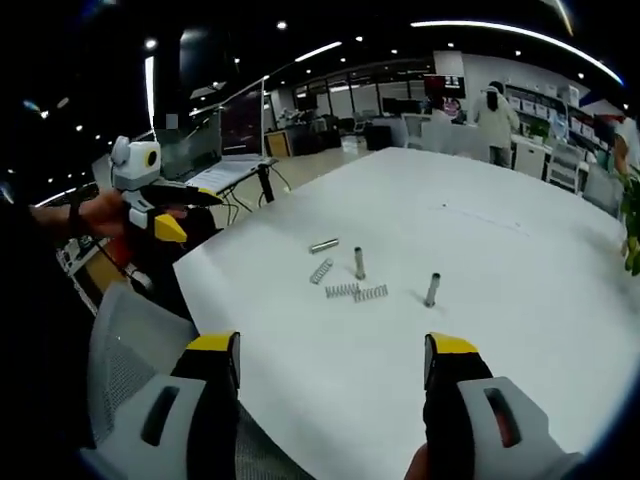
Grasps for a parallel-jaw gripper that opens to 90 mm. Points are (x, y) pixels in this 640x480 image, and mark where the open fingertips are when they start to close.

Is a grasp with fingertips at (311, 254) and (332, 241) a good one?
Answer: No

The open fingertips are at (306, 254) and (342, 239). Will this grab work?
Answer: Yes

